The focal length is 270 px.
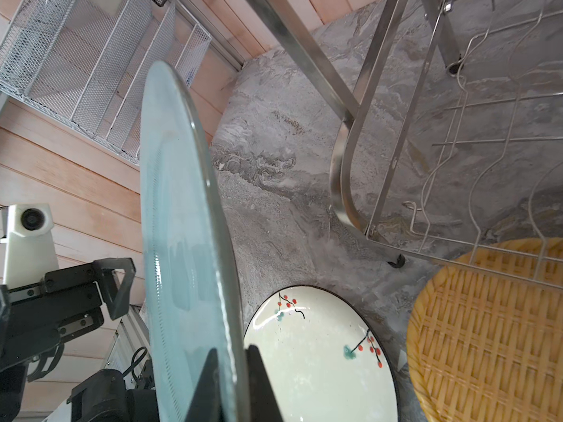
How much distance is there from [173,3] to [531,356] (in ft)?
2.312

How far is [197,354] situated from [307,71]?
0.179 m

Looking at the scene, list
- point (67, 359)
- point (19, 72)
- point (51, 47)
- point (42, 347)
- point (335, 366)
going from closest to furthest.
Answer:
point (42, 347)
point (335, 366)
point (19, 72)
point (51, 47)
point (67, 359)

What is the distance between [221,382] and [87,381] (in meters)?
0.467

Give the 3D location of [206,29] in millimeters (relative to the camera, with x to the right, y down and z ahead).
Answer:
(-195, -437, 657)

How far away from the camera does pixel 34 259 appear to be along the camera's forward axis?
9.17 inches

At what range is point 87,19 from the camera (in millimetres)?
475

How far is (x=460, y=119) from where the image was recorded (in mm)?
333

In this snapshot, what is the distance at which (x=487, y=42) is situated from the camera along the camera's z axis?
34.8 cm

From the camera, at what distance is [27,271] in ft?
0.743

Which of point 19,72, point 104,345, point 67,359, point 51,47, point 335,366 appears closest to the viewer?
point 335,366

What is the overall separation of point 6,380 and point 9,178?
41.9cm

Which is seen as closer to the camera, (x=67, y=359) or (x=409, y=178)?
(x=409, y=178)

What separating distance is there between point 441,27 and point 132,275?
1.279ft

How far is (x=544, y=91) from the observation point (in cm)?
30.0

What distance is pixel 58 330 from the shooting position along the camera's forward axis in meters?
0.228

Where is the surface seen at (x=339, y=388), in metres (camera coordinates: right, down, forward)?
(0.056, 0.173, 0.292)

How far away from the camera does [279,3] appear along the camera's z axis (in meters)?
0.153

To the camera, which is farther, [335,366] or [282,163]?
[282,163]

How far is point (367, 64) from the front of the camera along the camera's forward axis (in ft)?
0.781

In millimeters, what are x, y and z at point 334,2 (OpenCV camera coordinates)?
(97, -380, 547)

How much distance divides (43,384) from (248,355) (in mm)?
823

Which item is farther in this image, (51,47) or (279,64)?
(279,64)
